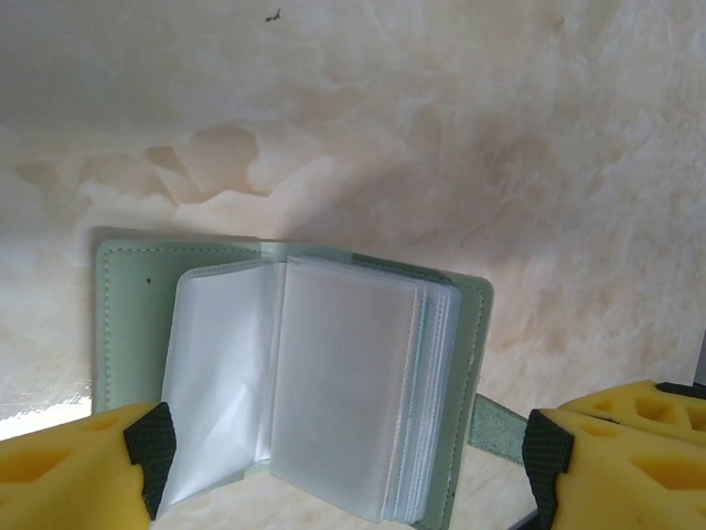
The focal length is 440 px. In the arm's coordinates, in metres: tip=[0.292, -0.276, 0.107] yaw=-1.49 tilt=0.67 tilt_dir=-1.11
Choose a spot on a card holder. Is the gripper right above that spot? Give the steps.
Card holder: at (331, 375)
Spot straight below the gripper: (215, 321)
Offset right in the picture ~ 0.033 m
Offset up in the picture ~ -0.020 m
Picture right, in the arm's axes = (cos(yaw), sin(yaw)) = (cos(-1.49), sin(-1.49)) = (0.081, -0.997)
Picture up, in the arm's axes = (-sin(yaw), cos(yaw)) = (0.997, 0.081)
Move = offset right * picture right + offset up * picture up = 0.033 * (0.081, -0.997) + (-0.020) * (0.997, 0.081) = (-0.017, -0.035) m
Goal = tip + move = (0.292, -0.276) + (-0.017, -0.035) = (0.275, -0.311) m
Distance to move = sqrt((-0.017)**2 + (-0.035)**2) = 0.039 m
Lined up (within 0.02 m)? 0.039 >= 0.02, so no
